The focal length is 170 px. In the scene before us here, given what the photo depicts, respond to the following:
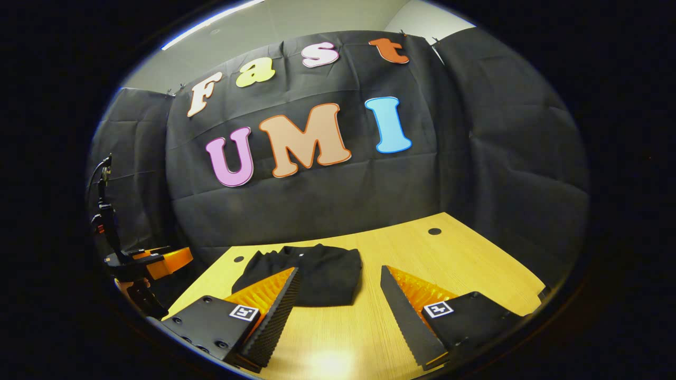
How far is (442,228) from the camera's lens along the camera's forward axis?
559 mm

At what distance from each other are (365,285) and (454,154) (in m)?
0.757

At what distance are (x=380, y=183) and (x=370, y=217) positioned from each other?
0.171 m

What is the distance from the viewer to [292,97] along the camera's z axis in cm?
61.6

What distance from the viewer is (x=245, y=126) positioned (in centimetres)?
65.3

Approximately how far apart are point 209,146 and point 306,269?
2.686ft

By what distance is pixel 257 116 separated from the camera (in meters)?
0.641

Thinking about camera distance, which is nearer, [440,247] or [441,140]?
[440,247]

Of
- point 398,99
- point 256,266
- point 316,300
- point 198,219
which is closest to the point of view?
point 316,300

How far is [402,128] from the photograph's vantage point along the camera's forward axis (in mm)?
641

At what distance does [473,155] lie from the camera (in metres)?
0.654

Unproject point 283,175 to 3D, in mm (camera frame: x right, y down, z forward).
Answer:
(-214, -151, 705)

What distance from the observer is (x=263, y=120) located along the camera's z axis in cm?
64.5

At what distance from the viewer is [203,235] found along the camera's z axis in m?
0.787

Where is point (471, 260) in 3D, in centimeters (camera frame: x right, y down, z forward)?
(37.9, 16.8, 34.7)

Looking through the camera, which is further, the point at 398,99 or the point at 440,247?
the point at 398,99

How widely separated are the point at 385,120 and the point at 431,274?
2.214 ft

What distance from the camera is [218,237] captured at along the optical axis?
795mm

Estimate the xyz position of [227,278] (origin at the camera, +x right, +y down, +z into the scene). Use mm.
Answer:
(-363, 278, 465)

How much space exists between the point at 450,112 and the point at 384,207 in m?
0.657

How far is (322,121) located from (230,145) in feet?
1.503

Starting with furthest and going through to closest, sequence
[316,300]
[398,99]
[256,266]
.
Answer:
[398,99]
[256,266]
[316,300]

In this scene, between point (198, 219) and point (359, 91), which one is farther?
point (198, 219)
